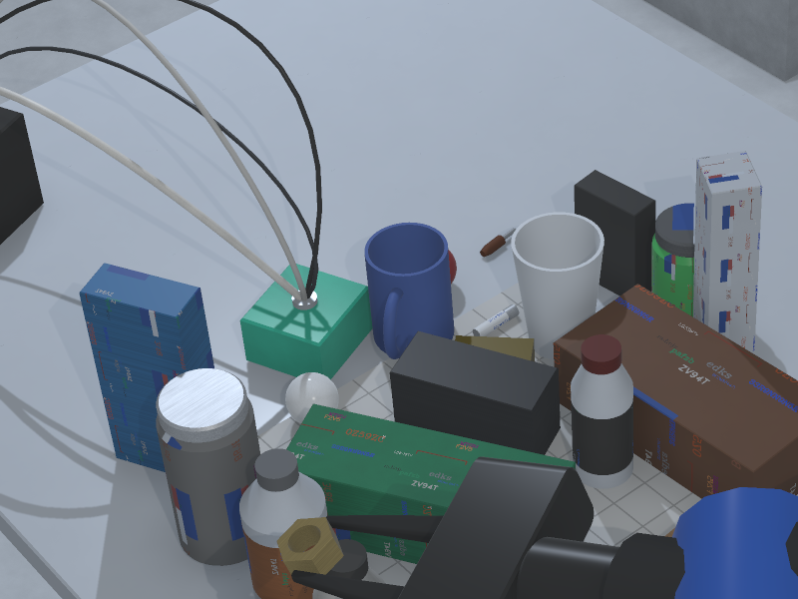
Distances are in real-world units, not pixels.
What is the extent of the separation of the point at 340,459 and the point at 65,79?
688 mm

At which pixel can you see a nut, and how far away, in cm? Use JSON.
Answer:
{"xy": [306, 538], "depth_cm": 126.7}

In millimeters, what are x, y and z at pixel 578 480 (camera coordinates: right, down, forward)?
(100, 101, 1204)

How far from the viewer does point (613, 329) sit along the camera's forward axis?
1700 mm

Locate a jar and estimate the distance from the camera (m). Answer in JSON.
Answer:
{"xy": [207, 460], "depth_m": 1.549}

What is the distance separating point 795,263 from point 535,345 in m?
0.25

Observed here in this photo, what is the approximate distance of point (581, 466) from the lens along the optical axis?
65.21 inches

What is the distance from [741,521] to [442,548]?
0.585 feet

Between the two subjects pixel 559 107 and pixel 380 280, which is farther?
pixel 559 107

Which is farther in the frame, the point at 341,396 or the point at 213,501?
the point at 341,396

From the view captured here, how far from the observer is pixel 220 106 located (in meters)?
2.08

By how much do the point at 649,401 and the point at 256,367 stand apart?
13.67 inches

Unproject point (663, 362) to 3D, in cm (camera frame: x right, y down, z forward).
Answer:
(20.5, 4.9, 166.7)

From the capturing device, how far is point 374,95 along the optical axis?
6.803 feet

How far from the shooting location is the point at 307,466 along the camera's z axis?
1.60 metres

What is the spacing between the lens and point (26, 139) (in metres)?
1.93

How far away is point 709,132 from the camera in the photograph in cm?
199.1

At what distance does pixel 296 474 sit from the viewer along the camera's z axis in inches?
59.84

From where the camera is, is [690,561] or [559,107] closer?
[690,561]
